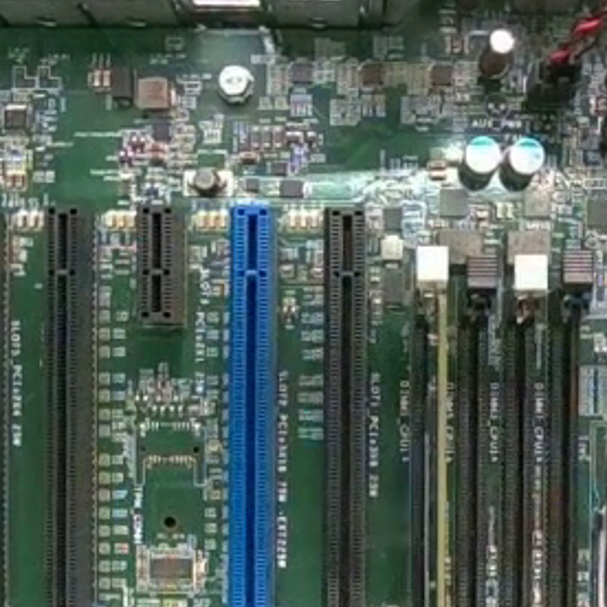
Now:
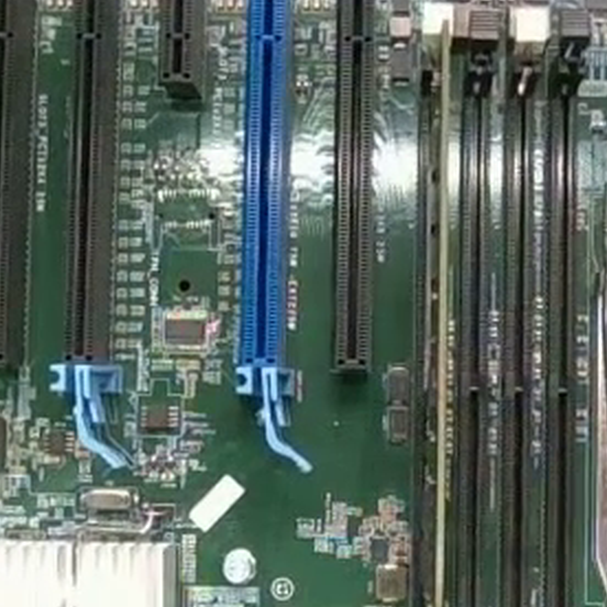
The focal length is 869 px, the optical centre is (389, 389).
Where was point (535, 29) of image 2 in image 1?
[535, 278]
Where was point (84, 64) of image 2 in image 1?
[58, 302]
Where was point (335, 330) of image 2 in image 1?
[327, 574]
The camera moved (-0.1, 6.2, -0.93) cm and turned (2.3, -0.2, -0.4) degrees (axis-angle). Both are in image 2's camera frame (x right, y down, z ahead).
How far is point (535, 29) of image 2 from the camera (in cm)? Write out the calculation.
In image 1: (535, 278)
Lens distortion: small
Corrected for the turn = (535, 278) rotated by (-2.3, 0.2, 0.4) degrees = (538, 314)
Disparity in y = 314 - 29 = 285 px
Pixels from centre = 314 - 389 = -75 px
Depth = (focal length × move down - pixels from centre × move ahead) / disparity = (869 × 6.2 - (-75) × (-0.93)) / 285 = (5387.8 - 69.75) / 285 = 5318.05 / 285 = 18.7 cm
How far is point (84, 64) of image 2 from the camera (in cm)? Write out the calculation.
In image 1: (58, 302)
Lens distortion: small
Corrected for the turn = (58, 302) rotated by (-2.3, 0.2, 0.4) degrees = (63, 335)
Disparity in y = 335 - 64 = 271 px
Pixels from centre = 335 - 389 = -54 px
Depth = (focal length × move down - pixels from centre × move ahead) / disparity = (869 × 6.2 - (-54) × (-0.93)) / 271 = (5387.8 - 50.22) / 271 = 5337.58 / 271 = 19.7 cm
